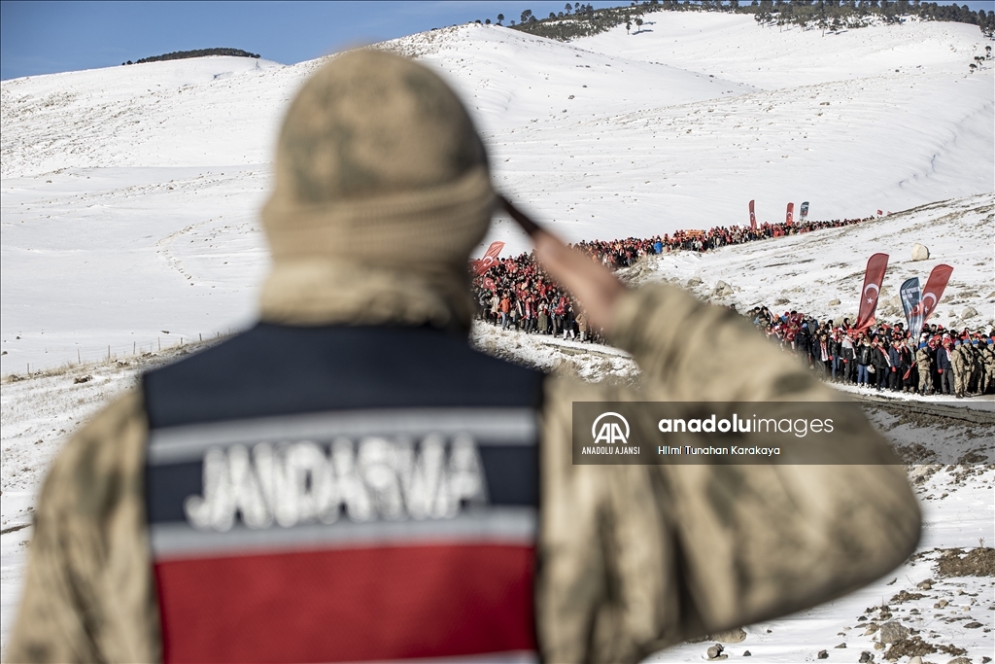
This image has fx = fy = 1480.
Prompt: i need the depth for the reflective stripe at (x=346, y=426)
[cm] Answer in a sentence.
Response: The reflective stripe at (x=346, y=426) sits 131.4 cm from the camera.

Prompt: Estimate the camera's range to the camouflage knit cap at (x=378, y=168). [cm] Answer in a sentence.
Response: From the viewpoint of this photo, the camouflage knit cap at (x=378, y=168) is 135.3 cm away.

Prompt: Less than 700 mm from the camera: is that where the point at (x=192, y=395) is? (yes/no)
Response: No.

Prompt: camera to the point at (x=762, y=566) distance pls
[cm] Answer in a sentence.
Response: Along the camera's viewing axis, the point at (x=762, y=566) is 134.2 cm out.

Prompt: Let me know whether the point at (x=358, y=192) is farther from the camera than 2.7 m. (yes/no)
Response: No.

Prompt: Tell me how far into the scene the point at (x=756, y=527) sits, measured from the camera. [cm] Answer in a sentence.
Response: Seen from the camera, the point at (x=756, y=527) lies at a depth of 133.4 cm.

